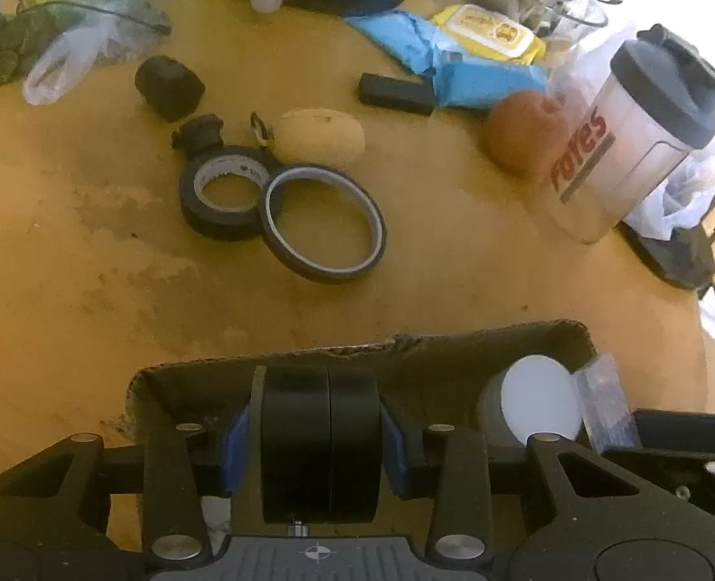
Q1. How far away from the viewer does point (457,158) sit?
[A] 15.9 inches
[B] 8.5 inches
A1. [A] 15.9 inches

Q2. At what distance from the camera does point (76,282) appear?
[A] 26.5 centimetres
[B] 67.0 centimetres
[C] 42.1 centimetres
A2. [A] 26.5 centimetres

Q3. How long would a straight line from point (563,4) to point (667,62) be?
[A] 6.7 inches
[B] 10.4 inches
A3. [B] 10.4 inches

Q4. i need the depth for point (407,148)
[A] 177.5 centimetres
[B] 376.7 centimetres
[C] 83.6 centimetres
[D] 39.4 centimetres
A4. [D] 39.4 centimetres

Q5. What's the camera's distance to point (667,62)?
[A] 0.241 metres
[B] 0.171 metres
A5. [A] 0.241 metres

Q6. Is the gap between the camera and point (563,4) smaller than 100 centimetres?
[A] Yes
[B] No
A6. [A] Yes

